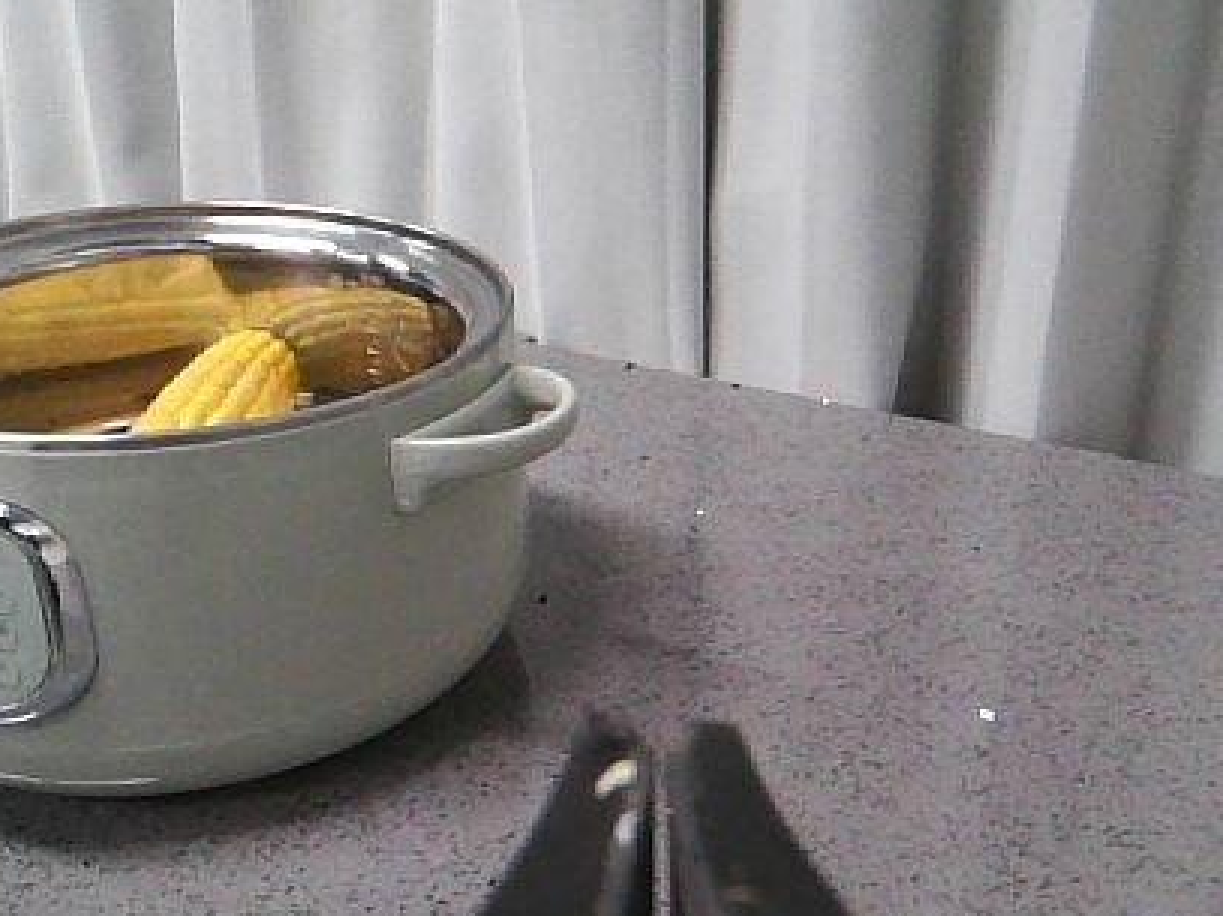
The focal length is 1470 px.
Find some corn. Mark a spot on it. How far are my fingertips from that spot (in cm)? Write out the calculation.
Where the fingertips would meet: pixel (666, 824), depth ≈ 11.7 cm
Corn: pixel (136, 304), depth ≈ 60.7 cm
Forward = object depth - fingertip depth = 60.7 - 11.7 = 49.0 cm
Right of the fingertips ≈ -21.5 cm
Down from the fingertips ≈ -8.1 cm
Distance = √(forward² + right² + down²) = √(49.0² + (-21.5)² + (-8.1)²) = 54.1 cm
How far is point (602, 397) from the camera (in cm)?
78.5
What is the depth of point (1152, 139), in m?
0.724
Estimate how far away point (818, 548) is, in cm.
64.3
